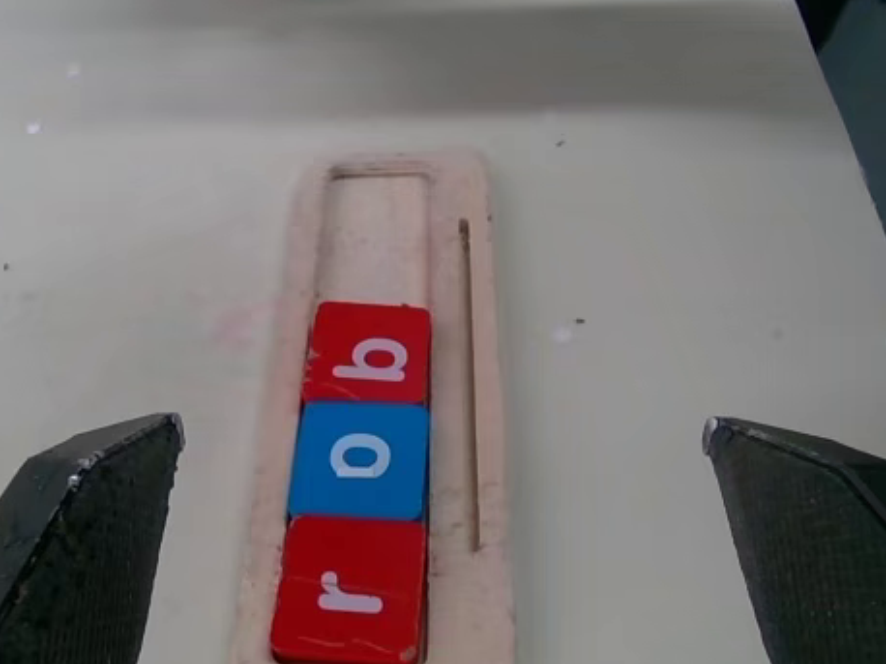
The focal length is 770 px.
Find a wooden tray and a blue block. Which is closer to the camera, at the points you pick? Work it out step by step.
Wooden tray: at (403, 237), depth ≈ 22.1 cm
Blue block: at (360, 453), depth ≈ 17.2 cm
Compare the depths: 17.2 < 22.1
Answer: blue block
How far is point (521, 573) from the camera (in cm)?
16.5
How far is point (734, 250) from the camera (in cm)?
21.6
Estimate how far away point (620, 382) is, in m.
0.192
